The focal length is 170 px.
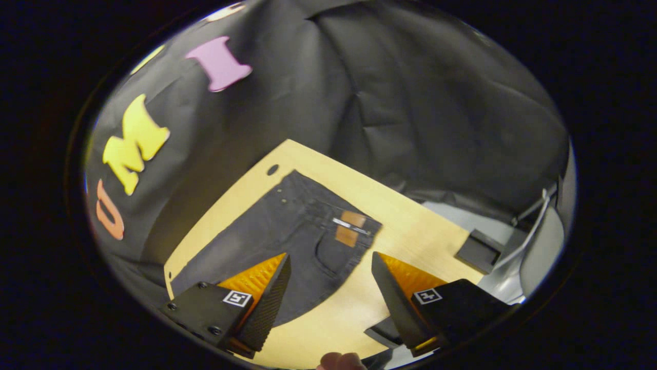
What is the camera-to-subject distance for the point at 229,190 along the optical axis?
596mm

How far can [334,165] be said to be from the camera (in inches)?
17.28

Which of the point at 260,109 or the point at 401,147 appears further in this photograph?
the point at 401,147

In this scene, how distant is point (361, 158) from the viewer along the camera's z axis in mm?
949

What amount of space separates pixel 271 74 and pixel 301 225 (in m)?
0.602

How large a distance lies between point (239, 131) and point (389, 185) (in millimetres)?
939

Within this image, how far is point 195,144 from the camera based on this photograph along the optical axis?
1.325ft

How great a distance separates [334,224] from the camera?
0.950 ft

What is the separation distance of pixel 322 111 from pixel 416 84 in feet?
1.455

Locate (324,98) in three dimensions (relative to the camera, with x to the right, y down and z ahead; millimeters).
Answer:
(-23, -440, 611)

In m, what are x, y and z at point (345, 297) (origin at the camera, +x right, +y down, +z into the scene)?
(0.025, 0.193, 0.207)

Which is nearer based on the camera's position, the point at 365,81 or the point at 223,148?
the point at 223,148

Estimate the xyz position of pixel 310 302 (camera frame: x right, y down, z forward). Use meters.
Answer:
(-0.031, 0.216, 0.214)

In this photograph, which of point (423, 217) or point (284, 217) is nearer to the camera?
point (423, 217)

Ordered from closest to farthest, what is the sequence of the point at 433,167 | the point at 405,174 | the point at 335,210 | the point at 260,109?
the point at 335,210, the point at 260,109, the point at 433,167, the point at 405,174

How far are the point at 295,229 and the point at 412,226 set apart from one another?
0.736 ft

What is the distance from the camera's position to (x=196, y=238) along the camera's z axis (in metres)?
0.478

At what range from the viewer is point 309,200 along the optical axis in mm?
359

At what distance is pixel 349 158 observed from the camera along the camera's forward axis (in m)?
0.896

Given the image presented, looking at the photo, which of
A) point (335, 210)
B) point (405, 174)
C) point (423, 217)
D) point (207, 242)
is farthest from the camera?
point (405, 174)

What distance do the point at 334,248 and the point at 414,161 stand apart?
0.812 meters

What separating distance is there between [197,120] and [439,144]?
1.037 meters

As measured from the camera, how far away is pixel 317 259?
0.880ft
